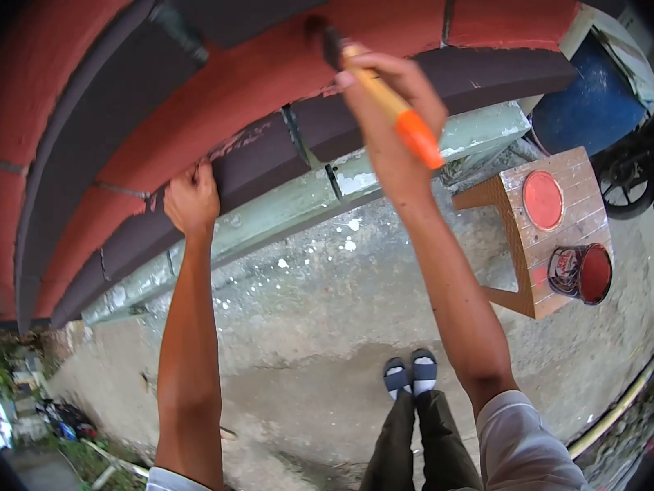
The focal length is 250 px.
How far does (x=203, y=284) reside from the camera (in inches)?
11.99

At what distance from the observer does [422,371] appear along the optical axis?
0.948 metres

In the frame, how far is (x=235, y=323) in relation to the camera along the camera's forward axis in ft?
4.093

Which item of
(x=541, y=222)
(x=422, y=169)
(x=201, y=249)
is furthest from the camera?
(x=541, y=222)

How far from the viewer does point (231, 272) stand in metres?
1.230

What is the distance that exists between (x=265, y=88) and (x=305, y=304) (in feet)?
3.230

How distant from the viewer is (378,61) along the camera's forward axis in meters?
0.158

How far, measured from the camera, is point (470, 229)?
3.153ft

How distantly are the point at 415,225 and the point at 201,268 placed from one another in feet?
0.901

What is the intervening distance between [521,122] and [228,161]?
29.02 inches

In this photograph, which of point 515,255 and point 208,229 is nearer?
point 208,229

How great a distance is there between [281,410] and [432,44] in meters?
1.563

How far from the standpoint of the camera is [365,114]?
19.0cm

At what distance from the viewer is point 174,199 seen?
0.332 metres

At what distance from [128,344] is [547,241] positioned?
8.106 feet

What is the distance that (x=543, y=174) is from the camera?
0.499m

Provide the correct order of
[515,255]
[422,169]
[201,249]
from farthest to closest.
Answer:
1. [515,255]
2. [201,249]
3. [422,169]

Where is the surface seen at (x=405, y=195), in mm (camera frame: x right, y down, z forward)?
(71, -45, 216)

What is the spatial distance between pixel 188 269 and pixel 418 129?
0.307 meters

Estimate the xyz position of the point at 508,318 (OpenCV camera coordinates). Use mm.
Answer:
(836, 333, 901)

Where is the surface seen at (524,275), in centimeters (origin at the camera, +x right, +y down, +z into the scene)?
(56.5, 8.3, 54.9)
